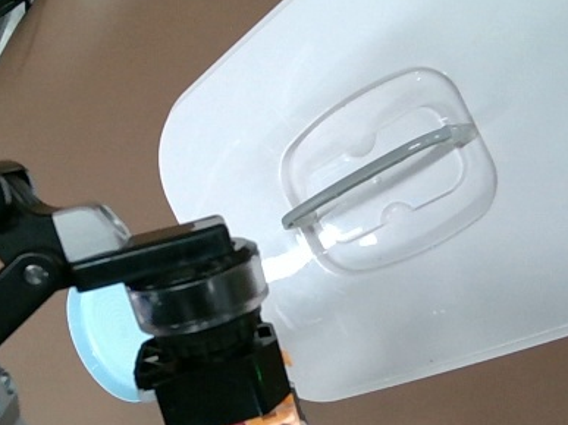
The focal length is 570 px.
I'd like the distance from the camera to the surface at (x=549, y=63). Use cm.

Roughly 26.6 cm from the viewpoint.

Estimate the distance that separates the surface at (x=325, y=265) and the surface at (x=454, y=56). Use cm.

14.5 cm

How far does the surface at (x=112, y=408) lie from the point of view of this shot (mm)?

Roughly 809 mm from the viewpoint.

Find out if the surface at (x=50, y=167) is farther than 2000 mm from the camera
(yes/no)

no

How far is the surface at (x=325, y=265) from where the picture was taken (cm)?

Roughly 36.0 cm from the viewpoint.

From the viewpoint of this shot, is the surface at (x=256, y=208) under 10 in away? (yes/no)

no

